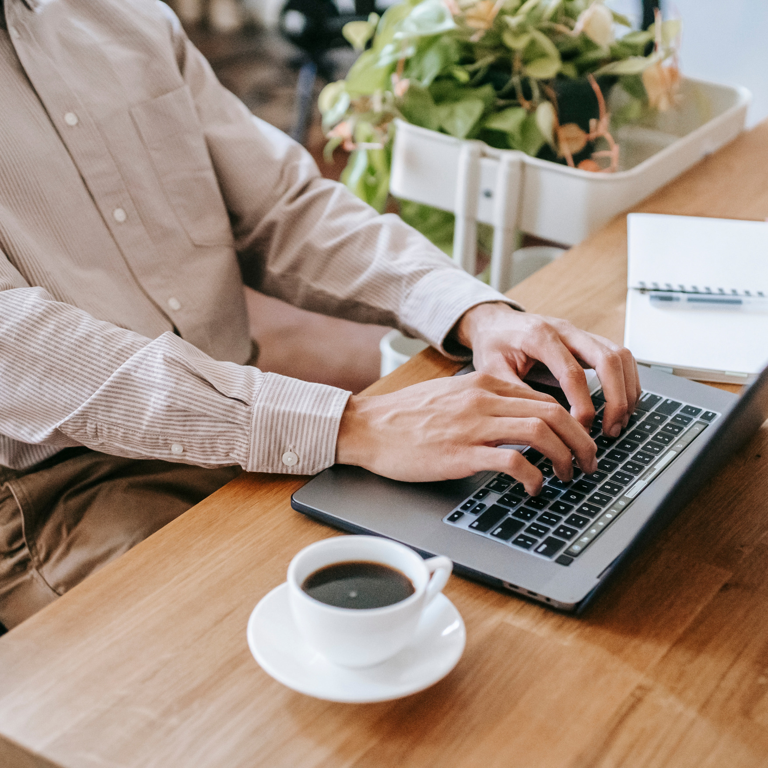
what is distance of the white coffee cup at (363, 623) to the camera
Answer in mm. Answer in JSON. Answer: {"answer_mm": 766}
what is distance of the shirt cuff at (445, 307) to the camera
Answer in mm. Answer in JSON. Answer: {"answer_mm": 1161}
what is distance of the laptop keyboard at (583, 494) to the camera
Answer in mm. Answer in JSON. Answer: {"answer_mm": 940}
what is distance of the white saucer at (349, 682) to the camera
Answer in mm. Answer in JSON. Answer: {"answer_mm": 790}
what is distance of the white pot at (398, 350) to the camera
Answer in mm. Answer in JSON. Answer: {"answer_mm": 1546}
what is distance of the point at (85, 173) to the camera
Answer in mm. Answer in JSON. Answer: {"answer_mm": 1184}
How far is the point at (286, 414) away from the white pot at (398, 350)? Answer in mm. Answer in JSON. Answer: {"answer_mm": 565}
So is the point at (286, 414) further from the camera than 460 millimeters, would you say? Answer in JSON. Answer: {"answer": true}
